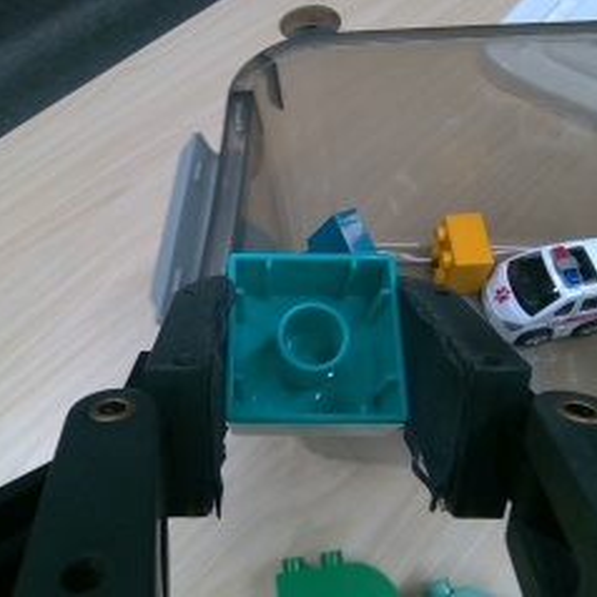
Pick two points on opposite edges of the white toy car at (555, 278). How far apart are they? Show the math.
True size: about 4.8 cm
Endpoints: (549, 244), (565, 336)
Size in pixels = sqrt((565 - 549)^2 + (336 - 244)^2) = 93 px
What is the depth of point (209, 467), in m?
0.08
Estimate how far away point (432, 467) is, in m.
0.09
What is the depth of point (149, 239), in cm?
34.6
